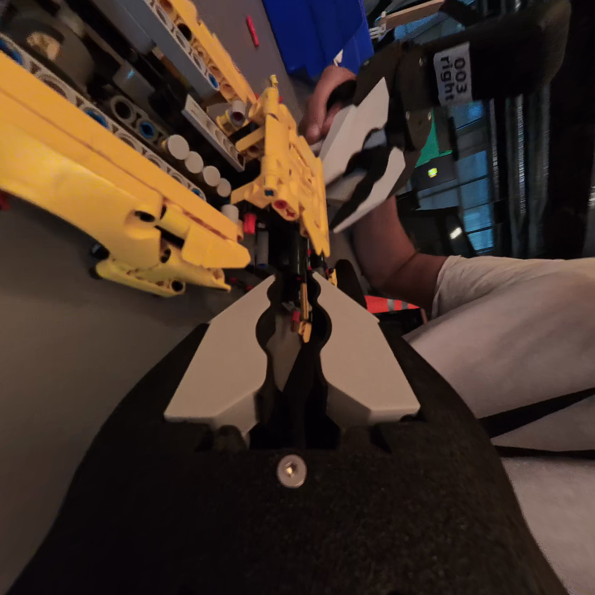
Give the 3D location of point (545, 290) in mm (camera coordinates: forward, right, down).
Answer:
(286, 284, -8)

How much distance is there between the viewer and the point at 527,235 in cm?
467.3

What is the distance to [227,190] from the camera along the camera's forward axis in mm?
114

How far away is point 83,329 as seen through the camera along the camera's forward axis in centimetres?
9.1

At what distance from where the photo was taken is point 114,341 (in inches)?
3.87

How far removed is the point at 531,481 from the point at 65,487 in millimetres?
300

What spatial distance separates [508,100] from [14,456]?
21.951ft

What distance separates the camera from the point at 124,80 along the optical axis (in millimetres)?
88

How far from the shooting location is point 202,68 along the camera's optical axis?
108 millimetres

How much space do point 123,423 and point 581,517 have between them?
28.6cm

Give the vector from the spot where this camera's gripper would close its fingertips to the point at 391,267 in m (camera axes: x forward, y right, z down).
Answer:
(0.283, 0.164, -0.038)

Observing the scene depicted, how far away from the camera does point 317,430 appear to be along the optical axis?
0.604 feet

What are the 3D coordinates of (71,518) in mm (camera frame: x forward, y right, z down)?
(47, -42, 41)

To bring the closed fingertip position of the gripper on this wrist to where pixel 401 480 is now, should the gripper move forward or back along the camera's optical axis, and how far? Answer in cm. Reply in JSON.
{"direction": "back", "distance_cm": 10.4}

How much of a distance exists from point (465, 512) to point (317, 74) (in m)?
0.421

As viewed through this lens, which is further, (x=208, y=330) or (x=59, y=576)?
(x=208, y=330)

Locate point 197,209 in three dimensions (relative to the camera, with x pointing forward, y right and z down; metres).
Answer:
(0.085, -0.034, -0.030)

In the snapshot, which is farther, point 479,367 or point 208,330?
point 479,367

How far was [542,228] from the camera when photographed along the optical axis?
4296 mm

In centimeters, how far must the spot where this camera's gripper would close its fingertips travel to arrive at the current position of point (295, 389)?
9.2

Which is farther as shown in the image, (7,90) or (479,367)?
(479,367)

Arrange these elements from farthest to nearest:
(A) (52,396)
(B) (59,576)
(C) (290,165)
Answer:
1. (C) (290,165)
2. (A) (52,396)
3. (B) (59,576)

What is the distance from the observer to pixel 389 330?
9.1 centimetres

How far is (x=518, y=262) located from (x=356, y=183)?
290 millimetres

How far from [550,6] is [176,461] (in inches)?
10.95

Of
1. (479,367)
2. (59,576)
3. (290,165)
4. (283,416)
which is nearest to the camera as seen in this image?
(59,576)

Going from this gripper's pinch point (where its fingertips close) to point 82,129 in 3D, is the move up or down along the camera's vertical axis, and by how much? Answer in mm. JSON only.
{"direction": "up", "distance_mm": 25}
